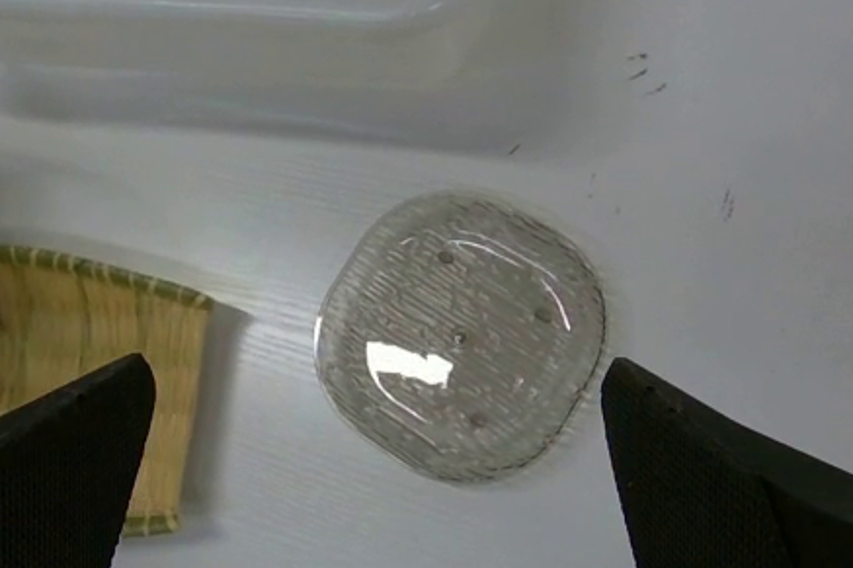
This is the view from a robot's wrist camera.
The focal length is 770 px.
For my lab report, what is the width of the round translucent greyish plate at 459,332?
approx. 14.7 cm

The round translucent greyish plate at 459,332 to the tan plate at 57,317, how far?
approx. 23.7 cm

Find the distance between the tan plate at 57,317 and the camera.
approx. 45.0 cm

